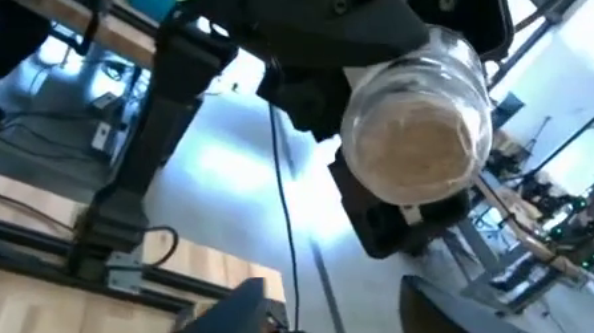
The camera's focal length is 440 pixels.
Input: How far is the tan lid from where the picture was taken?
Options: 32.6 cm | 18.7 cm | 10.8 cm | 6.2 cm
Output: 10.8 cm
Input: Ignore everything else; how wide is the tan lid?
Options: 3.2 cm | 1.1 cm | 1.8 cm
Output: 3.2 cm
